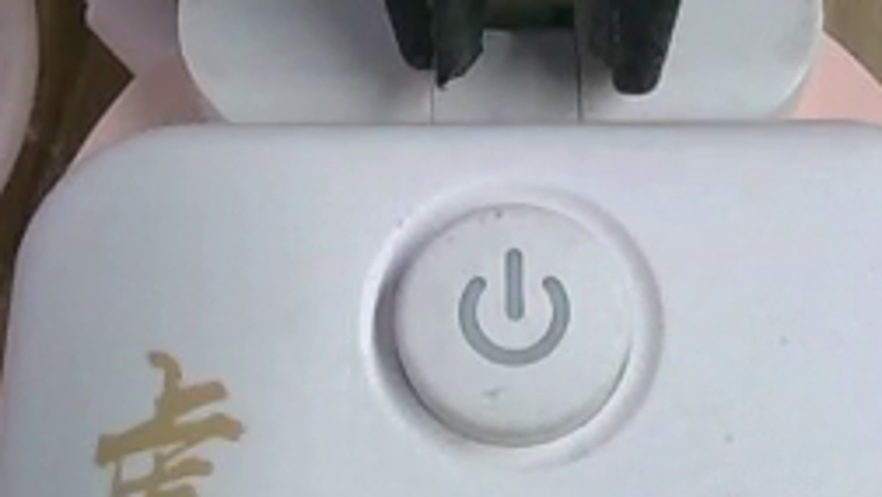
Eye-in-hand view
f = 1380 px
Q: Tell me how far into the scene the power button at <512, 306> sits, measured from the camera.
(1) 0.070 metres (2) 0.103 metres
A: 1
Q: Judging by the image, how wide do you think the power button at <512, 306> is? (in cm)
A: 1.2 centimetres
